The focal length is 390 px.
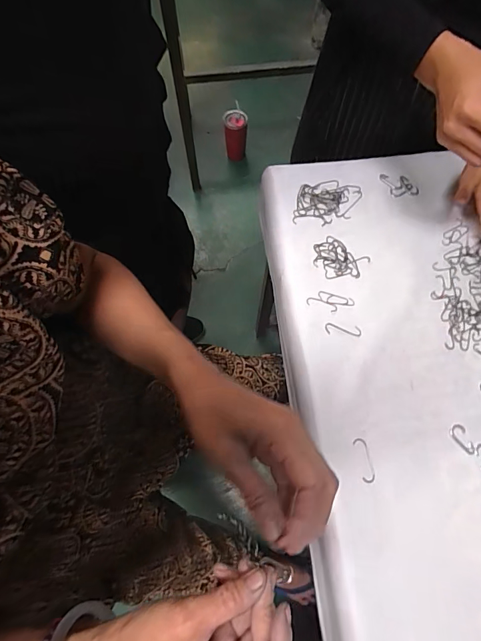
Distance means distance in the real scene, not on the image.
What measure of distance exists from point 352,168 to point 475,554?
519mm

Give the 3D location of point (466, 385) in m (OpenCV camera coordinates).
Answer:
(0.282, 0.081, 0.480)

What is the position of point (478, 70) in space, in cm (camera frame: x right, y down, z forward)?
(23.2, -24.4, 37.6)

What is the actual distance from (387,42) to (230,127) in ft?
3.335

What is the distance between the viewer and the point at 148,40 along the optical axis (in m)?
0.405

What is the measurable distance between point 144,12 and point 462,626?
69.4 cm

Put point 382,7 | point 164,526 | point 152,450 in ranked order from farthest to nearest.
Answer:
point 164,526 → point 152,450 → point 382,7

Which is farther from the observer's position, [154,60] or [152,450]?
[152,450]

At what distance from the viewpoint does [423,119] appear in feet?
1.769

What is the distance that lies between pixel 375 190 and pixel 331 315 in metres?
0.216

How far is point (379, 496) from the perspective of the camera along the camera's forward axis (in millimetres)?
437

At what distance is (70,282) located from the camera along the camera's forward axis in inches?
12.82

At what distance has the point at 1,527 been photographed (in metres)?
0.282

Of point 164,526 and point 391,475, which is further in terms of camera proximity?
point 164,526

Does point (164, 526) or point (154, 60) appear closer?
point (154, 60)

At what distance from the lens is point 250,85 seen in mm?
1327

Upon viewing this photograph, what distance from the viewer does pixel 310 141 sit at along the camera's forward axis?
655mm

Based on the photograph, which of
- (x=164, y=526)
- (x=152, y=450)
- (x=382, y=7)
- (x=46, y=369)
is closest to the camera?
(x=46, y=369)

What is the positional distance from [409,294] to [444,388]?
13.0cm

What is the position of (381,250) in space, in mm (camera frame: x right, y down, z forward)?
(197, -97, 539)

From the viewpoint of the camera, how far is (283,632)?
222 mm

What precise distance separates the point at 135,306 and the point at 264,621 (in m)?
0.254

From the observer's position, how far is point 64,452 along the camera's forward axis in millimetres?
391
